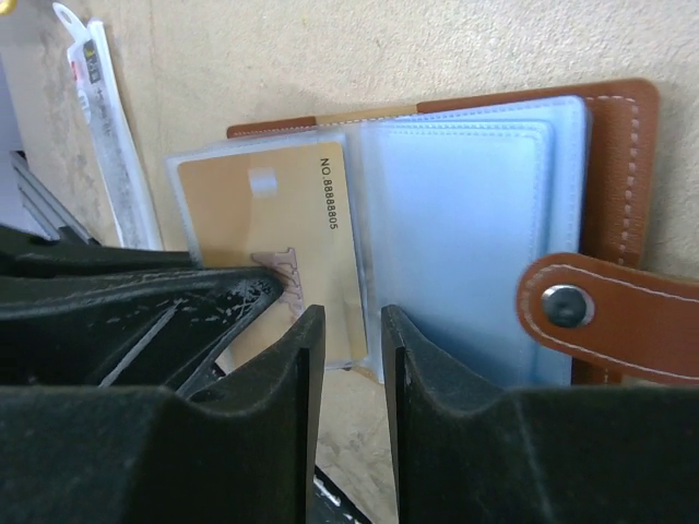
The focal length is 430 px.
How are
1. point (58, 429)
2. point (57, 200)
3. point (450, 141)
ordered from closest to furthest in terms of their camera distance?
point (58, 429), point (450, 141), point (57, 200)

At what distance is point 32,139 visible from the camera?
1.580ft

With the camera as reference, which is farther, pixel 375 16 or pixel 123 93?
pixel 123 93

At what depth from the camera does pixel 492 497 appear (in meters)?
0.043

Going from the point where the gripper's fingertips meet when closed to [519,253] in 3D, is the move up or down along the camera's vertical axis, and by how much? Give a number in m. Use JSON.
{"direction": "up", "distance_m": 0.019}

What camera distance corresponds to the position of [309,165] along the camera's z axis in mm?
143

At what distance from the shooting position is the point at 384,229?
13.9 cm

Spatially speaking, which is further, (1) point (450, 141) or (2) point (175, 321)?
(2) point (175, 321)

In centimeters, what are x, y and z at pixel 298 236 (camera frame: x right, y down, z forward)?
(-2.0, -1.1, 15.2)

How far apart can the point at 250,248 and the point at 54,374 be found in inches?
2.98

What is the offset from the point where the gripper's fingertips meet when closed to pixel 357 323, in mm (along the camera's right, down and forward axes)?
(2, 5, 11)

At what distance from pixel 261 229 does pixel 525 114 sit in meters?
0.092

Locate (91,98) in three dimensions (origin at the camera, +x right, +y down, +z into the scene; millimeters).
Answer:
(-183, -117, 292)

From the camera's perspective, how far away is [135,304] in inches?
5.40

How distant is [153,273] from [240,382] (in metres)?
0.079

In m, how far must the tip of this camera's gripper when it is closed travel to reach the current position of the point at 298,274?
0.025

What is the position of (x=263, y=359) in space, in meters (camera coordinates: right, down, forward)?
(-0.020, 0.020, 0.094)

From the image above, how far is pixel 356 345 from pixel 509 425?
5.07 inches

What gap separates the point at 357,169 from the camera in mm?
141

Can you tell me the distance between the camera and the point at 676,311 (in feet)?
0.263

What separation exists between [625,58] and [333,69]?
0.291 ft

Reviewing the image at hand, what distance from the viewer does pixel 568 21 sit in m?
0.095

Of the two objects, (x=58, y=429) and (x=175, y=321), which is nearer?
(x=58, y=429)

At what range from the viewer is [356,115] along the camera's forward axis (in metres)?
0.144

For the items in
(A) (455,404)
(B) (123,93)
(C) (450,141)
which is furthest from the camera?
(B) (123,93)

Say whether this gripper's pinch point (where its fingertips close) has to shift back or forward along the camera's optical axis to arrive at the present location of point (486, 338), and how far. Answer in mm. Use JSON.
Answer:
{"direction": "back", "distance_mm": 32}

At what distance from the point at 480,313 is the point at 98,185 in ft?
1.172
